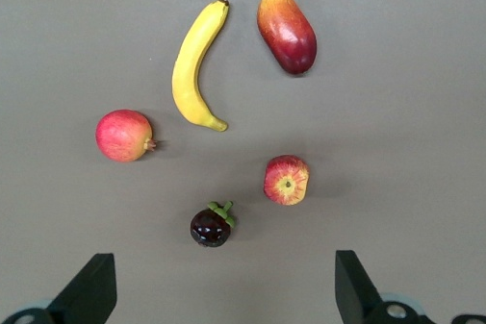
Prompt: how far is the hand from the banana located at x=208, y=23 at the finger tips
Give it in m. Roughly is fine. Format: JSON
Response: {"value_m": 0.40}

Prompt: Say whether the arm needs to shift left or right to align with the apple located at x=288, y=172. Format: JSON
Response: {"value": "right"}

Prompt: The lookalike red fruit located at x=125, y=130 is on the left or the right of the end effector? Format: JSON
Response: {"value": "left"}

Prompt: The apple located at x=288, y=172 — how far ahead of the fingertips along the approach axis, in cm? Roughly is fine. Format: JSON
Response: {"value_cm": 35}

